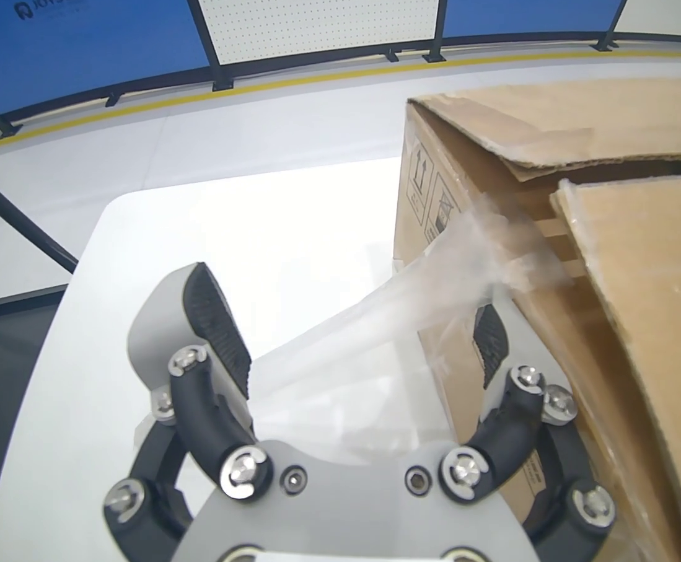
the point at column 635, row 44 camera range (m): 2.04
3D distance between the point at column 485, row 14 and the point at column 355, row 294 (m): 2.56
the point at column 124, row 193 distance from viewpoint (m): 1.39
